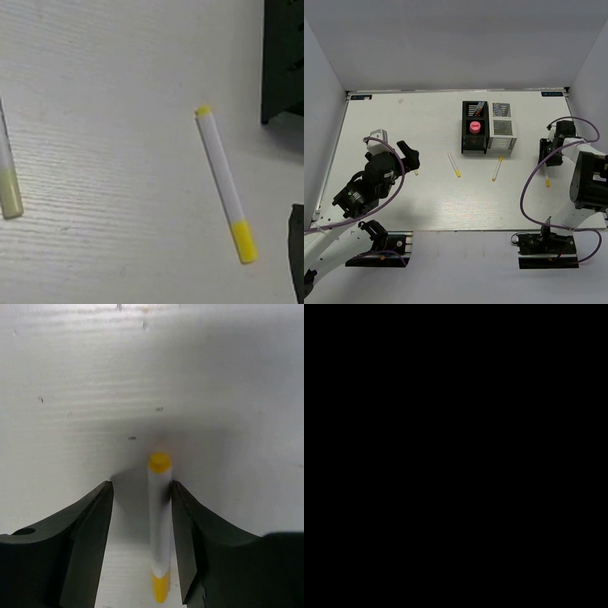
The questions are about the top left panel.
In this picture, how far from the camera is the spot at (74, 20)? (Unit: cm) 41.3 cm
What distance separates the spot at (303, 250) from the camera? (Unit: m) 0.134 m
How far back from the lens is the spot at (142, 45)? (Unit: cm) 43.1 cm
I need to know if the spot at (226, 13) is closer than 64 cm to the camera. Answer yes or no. yes
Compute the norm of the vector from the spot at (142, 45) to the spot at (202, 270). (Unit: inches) 6.9 in
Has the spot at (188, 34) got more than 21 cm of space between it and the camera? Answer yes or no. yes
